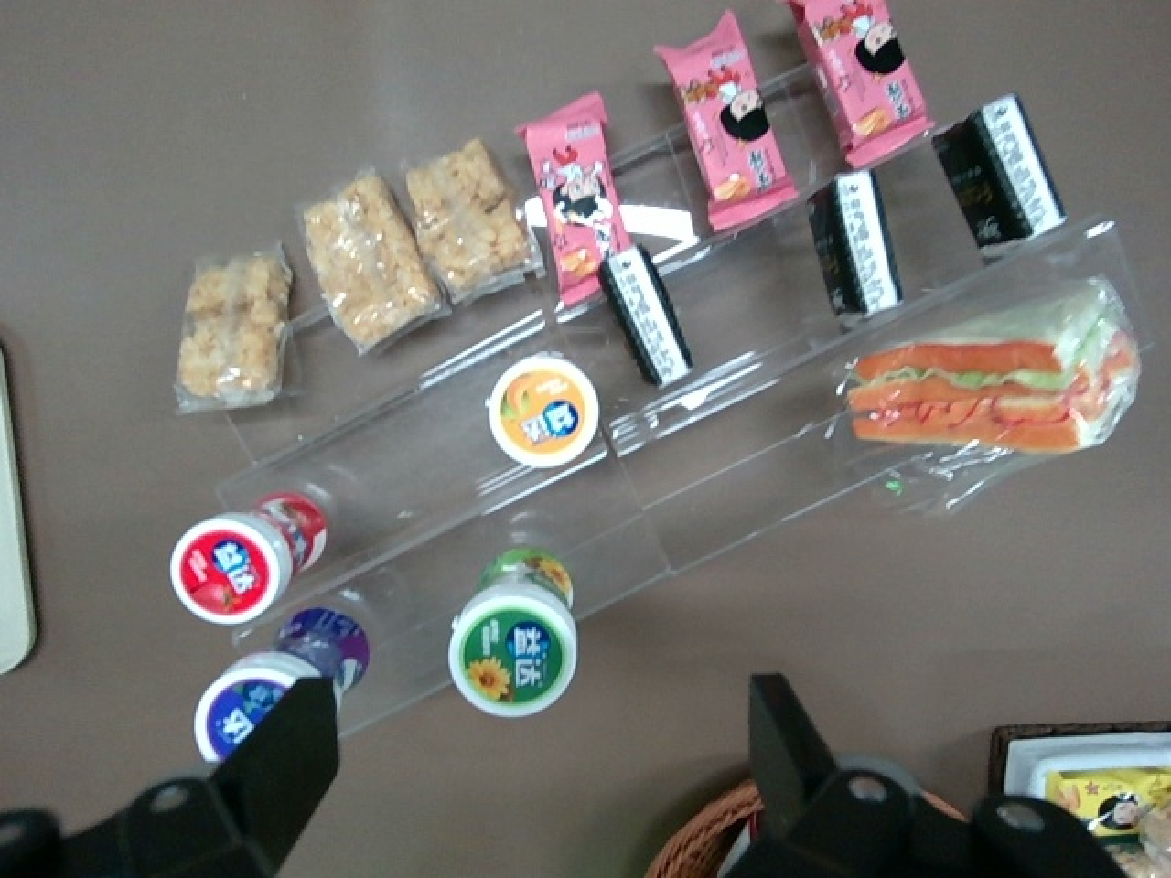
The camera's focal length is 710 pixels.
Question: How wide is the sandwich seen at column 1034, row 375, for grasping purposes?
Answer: To grasp the sandwich seen at column 1034, row 375, the gripper must open about 6.1 cm.

